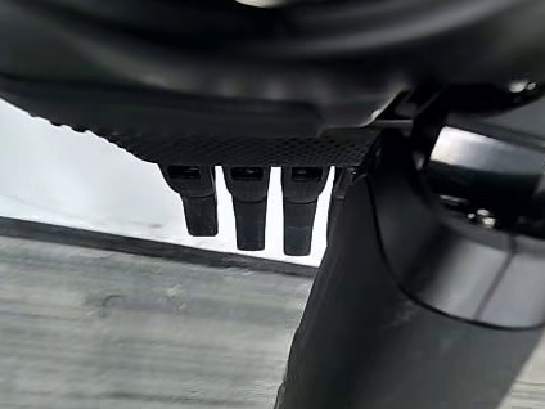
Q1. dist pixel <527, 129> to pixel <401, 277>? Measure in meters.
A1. 0.029 meters

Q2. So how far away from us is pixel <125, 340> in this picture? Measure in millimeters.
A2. 536 millimeters

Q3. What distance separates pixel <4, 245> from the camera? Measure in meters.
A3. 0.531 meters

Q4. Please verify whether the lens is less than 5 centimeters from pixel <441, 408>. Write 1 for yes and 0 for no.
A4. 0

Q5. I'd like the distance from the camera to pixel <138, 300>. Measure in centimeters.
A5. 55.1 centimeters

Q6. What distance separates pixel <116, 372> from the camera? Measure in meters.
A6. 0.525 meters

